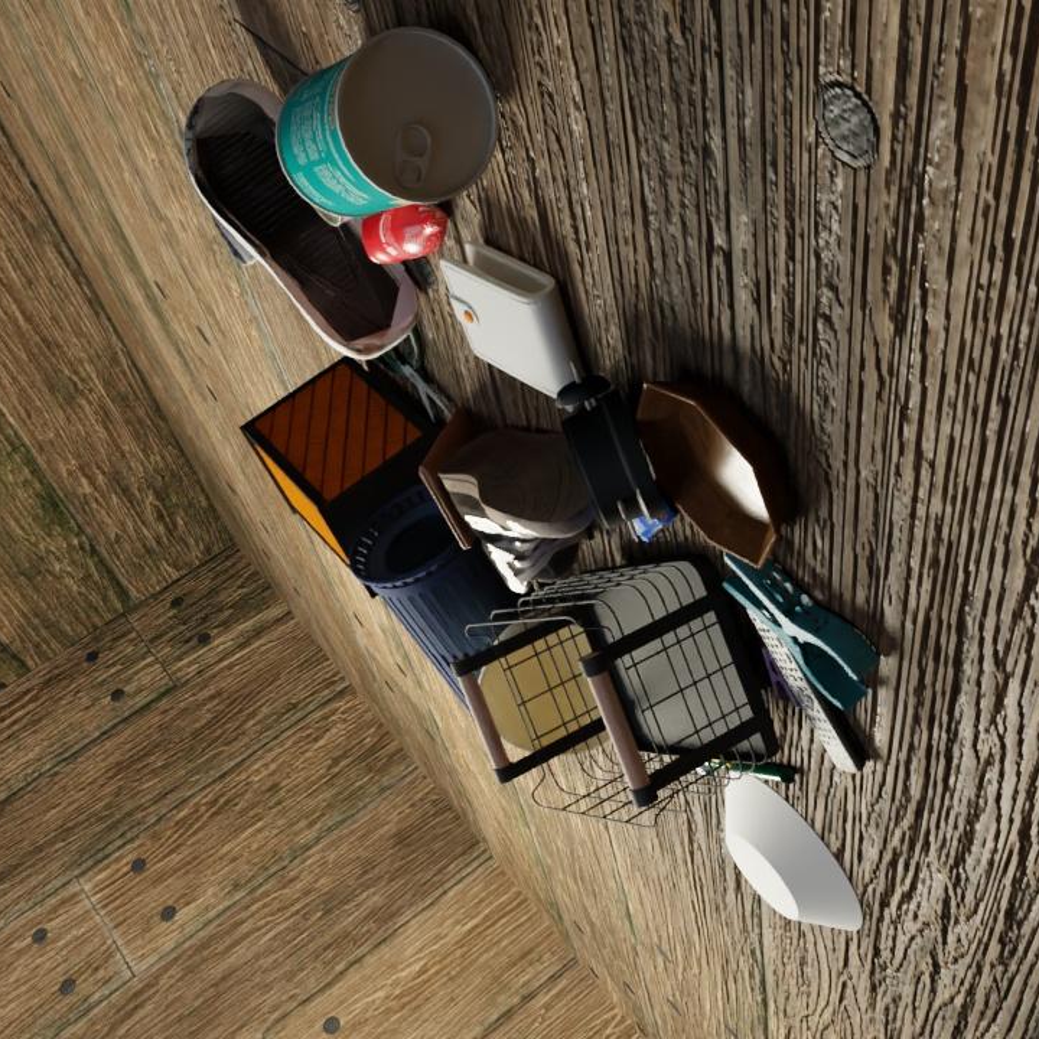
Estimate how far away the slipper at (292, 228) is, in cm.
112.1
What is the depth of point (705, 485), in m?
0.798
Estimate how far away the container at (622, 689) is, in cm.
100.5
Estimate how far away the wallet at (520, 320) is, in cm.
94.1
